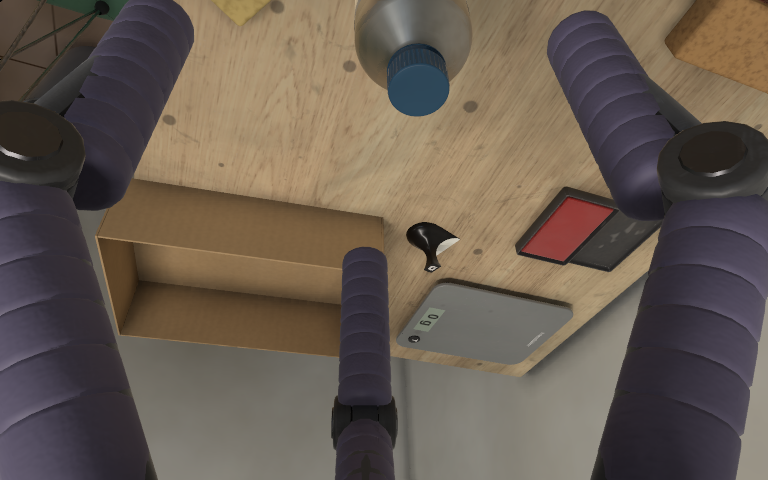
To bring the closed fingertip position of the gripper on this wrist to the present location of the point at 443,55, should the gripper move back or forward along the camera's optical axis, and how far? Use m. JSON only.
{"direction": "forward", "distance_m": 0.180}

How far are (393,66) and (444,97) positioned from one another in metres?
0.03

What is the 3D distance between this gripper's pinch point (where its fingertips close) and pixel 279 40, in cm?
37.8

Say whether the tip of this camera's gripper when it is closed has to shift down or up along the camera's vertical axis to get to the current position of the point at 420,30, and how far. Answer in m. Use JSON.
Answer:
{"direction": "up", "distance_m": 0.093}

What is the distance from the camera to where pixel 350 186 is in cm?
59.6

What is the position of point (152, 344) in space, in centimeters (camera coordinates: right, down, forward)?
(-57.0, 25.7, 132.8)

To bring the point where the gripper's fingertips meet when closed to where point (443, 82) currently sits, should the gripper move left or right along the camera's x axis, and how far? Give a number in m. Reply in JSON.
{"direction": "right", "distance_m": 0.035}

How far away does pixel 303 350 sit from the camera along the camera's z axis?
0.71 metres

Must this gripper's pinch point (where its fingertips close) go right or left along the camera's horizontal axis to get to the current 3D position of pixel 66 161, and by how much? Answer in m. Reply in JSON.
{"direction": "left", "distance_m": 0.038}

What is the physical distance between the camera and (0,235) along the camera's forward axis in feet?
0.20

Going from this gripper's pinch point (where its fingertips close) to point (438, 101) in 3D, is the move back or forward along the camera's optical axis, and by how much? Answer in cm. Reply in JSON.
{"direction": "forward", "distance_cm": 17.2}

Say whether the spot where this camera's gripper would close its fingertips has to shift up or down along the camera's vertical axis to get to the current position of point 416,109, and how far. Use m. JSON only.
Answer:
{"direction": "up", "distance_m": 0.050}

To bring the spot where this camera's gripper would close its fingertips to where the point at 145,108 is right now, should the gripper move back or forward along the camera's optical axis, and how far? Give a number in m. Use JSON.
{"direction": "back", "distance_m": 0.041}

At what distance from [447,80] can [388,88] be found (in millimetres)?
32

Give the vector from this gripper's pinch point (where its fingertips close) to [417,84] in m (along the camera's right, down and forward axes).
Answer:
(0.021, -0.061, 0.163)

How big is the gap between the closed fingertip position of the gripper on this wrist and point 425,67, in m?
0.17

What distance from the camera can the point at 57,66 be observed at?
1.36 m

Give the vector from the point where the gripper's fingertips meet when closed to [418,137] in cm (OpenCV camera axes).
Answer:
(3.8, -8.0, 41.8)

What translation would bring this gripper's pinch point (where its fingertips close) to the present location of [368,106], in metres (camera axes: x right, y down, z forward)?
(-0.012, -0.105, 0.389)

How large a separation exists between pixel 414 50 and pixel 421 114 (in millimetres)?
35
